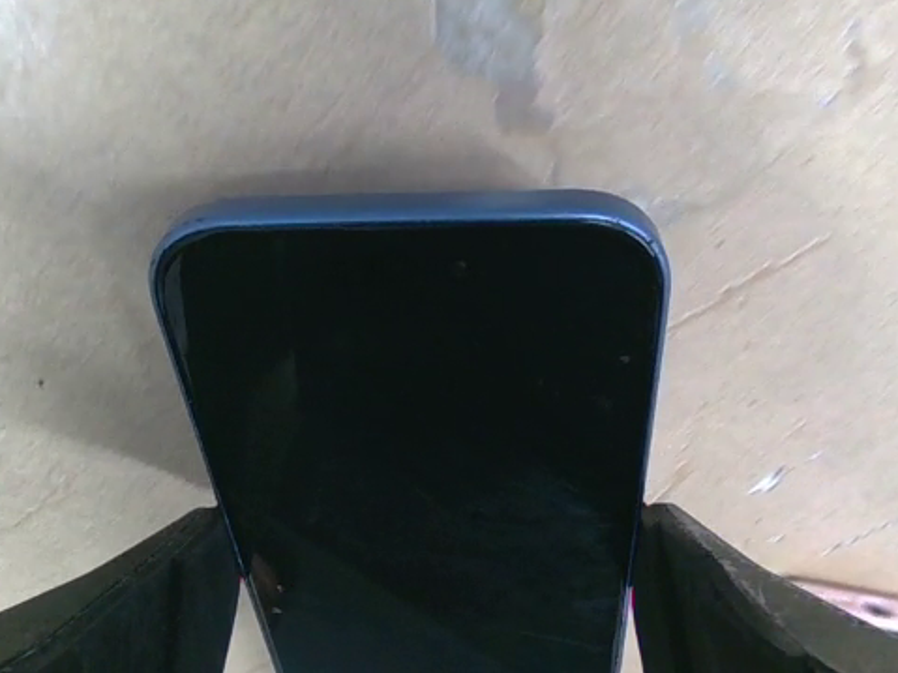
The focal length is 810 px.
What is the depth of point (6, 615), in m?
0.090
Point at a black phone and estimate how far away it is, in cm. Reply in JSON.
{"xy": [419, 334], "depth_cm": 11.4}
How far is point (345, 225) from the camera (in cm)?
10.5
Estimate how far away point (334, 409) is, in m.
0.122
